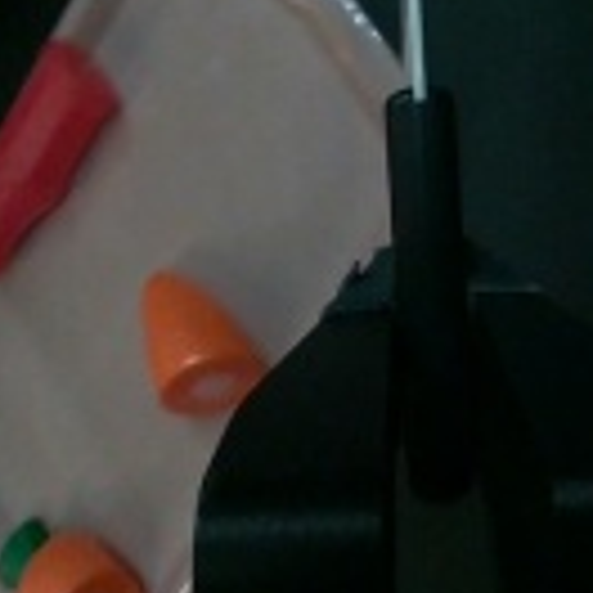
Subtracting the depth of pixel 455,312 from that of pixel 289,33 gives 0.141 meters.
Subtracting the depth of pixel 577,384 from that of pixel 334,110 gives 0.159 meters.
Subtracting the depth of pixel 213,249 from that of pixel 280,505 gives -0.185 meters.
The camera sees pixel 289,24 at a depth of 0.249 meters.
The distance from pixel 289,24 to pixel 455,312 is 0.162 meters.
